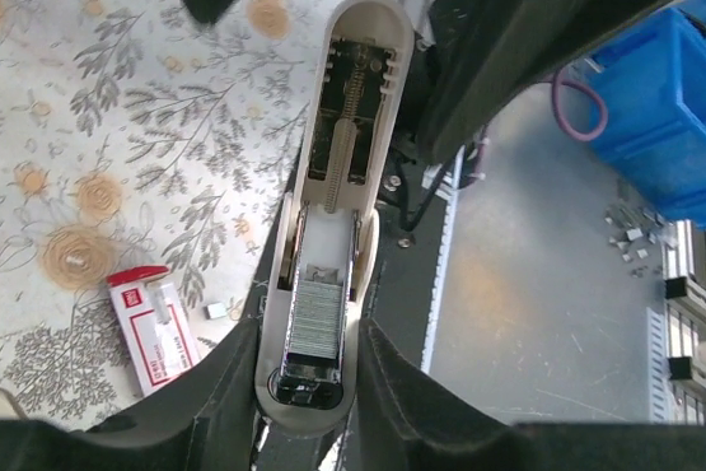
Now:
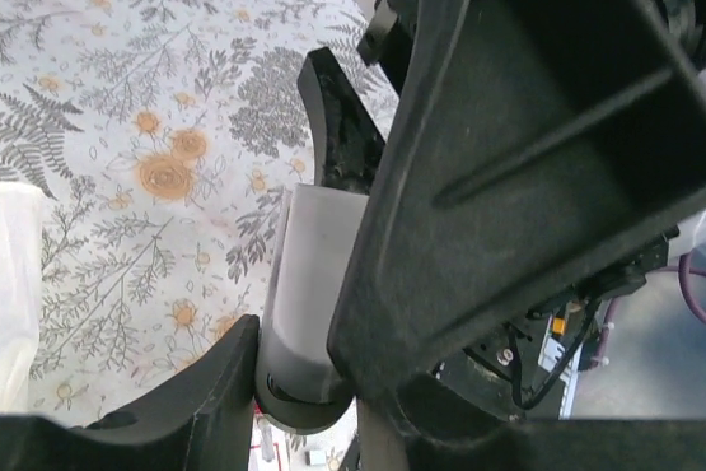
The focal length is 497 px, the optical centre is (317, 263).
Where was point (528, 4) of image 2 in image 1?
out of view
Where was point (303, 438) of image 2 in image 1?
[199, 293]
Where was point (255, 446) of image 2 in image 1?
[148, 312]
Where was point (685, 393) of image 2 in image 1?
[546, 198]
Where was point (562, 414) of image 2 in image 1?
[446, 232]
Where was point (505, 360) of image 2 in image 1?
[392, 187]
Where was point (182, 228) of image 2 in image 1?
[2, 72]
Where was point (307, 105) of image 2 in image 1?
out of view
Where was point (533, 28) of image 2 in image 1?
out of view
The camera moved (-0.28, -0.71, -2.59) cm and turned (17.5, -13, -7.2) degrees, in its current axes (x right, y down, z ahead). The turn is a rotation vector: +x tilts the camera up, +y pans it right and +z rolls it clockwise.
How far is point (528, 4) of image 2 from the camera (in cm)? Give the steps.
Match in image 1: out of view, so can't triangulate
Depth by eye ≈ 9.5 cm
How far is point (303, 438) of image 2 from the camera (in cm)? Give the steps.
Match in image 1: (199, 293)
Lens distortion: small
Without the rotation = (199, 293) rotated by (-17.5, 13, 7.2) degrees = (298, 441)
Shift in x = 298 − 303 = -5 px, too small to triangulate
Depth by eye ≈ 34.4 cm
